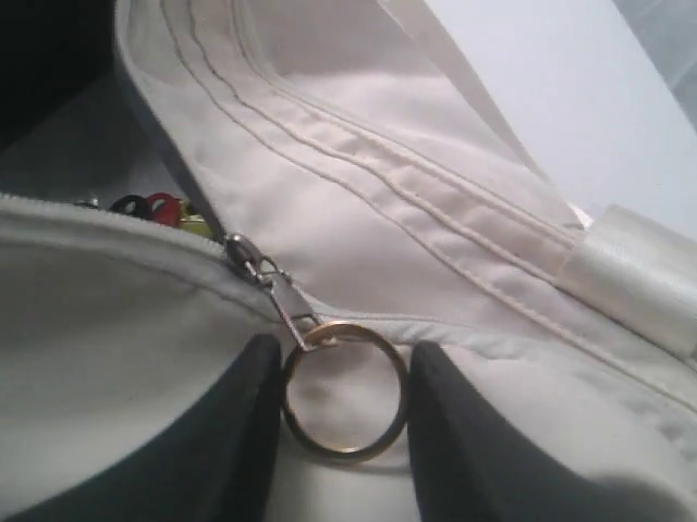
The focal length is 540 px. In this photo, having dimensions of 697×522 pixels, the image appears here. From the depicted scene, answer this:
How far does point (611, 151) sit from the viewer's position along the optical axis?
0.361m

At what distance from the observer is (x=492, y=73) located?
38.6 cm

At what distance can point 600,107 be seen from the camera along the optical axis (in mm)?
377

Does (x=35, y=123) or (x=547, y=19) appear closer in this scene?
(x=35, y=123)

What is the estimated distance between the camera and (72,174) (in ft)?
0.860

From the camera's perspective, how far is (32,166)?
0.263m

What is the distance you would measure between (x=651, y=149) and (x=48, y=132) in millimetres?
365

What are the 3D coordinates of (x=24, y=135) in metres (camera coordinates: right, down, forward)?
(-0.160, -0.051, 0.270)

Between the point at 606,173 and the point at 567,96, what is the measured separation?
65mm

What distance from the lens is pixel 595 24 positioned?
40.8 centimetres

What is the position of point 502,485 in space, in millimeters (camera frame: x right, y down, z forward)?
(19, 30, 65)

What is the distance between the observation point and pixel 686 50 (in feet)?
1.572

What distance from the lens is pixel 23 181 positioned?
0.259 metres

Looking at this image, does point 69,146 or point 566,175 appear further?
point 566,175

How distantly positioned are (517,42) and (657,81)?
10.2 centimetres

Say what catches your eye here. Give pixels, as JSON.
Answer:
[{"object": "slider", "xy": [245, 256]}]

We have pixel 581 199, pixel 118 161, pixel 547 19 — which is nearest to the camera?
pixel 118 161

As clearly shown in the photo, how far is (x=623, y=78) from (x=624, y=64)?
14 millimetres
